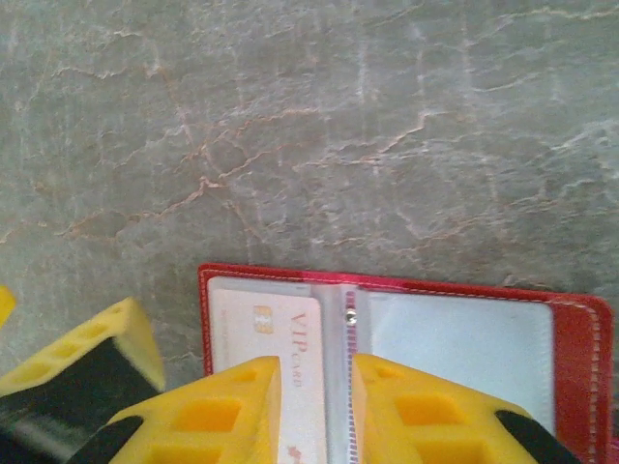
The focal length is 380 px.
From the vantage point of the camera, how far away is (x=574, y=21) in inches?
4.06

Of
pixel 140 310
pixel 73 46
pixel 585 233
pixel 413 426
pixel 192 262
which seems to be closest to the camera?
pixel 413 426

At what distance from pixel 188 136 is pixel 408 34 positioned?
11.1 cm

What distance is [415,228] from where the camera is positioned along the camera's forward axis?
0.131 meters

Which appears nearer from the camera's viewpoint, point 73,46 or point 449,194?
point 449,194

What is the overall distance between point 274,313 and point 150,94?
0.131 meters

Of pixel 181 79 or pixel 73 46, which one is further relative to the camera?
pixel 73 46

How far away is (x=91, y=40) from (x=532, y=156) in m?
0.237

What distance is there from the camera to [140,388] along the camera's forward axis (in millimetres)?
142

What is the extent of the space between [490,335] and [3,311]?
24.1 cm

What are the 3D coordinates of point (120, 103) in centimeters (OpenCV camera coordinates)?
(-10.7, -6.9, 20.8)

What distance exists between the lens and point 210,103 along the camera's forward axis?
6.85 inches

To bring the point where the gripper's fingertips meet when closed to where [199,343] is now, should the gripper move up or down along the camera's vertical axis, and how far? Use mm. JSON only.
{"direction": "down", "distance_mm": 24}

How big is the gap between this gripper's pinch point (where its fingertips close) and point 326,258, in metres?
0.062

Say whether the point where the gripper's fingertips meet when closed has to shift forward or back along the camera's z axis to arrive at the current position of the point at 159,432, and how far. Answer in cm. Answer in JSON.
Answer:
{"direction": "back", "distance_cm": 3.4}

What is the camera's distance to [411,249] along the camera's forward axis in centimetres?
13.3

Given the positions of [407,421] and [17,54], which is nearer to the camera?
[407,421]

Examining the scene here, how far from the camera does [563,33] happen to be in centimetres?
10.4

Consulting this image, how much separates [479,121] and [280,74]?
7.9cm

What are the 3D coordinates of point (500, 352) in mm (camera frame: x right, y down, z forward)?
(59, 39, 119)

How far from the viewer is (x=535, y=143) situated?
11.0 cm

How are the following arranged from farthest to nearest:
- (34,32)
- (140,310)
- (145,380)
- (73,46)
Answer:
1. (34,32)
2. (73,46)
3. (140,310)
4. (145,380)

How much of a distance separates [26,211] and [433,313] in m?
0.298

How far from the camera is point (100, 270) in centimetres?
23.5

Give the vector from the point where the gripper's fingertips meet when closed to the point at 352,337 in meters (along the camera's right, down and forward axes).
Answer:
(0.014, 0.006, 0.048)

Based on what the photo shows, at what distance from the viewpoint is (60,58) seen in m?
0.235

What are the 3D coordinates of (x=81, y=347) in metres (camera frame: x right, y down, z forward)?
(-0.081, 0.041, 0.130)
